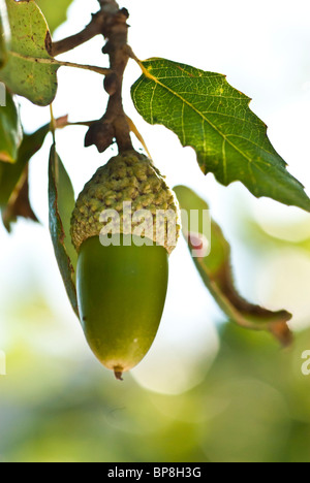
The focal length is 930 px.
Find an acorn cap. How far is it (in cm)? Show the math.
Location: (127, 190)
Endpoints: (76, 201), (176, 202)
Span in pixels = √((176 − 76)² + (202 − 201)²) = 100 px
Physical span ≈ 1.5 cm
Distance from the camera = focal length × physical span / span in pixels = 930 × 1.5 / 100 = 13.9 cm
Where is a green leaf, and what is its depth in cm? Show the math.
Location: (61, 223)
Endpoints: (53, 145), (78, 316)
Span in pixels = √((78 − 53)² + (316 − 145)²) = 173 px
Physical span ≈ 2.5 cm
Distance from the camera = focal length × physical span / span in pixels = 930 × 2.5 / 173 = 13.4 cm
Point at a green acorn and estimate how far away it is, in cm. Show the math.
Location: (123, 257)
Endpoints: (117, 377), (129, 152)
Span in pixels = √((129 − 117)² + (377 − 152)²) = 225 px
Physical span ≈ 3.2 cm
Distance from the camera = focal length × physical span / span in pixels = 930 × 3.2 / 225 = 13.2 cm
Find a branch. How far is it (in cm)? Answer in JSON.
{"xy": [80, 35], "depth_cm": 13.5}
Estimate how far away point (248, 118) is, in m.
0.13
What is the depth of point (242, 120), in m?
0.13
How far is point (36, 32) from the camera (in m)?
0.13
